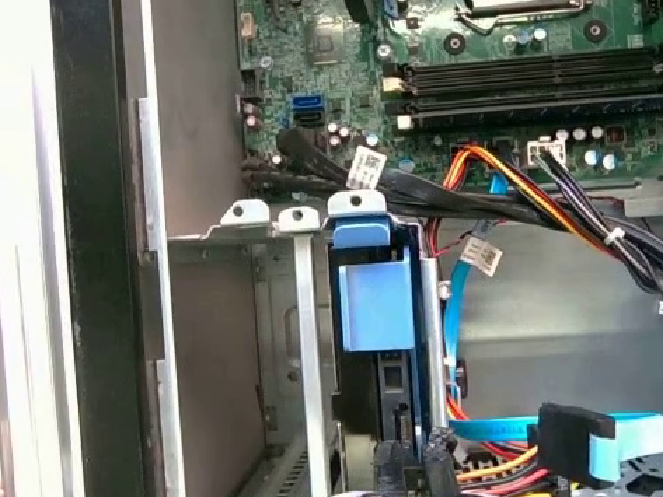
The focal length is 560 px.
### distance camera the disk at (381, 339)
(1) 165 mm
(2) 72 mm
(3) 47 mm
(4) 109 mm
(1)

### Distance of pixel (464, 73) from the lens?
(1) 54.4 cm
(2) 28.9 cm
(2)

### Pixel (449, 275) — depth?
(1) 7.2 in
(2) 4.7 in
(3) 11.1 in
(3)

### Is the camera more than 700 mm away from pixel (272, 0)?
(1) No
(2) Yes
(1)

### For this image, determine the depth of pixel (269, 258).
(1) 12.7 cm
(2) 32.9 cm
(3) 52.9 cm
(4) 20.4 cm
(2)

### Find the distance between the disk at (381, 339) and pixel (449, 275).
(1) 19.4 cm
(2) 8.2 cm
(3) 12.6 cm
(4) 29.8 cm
(3)

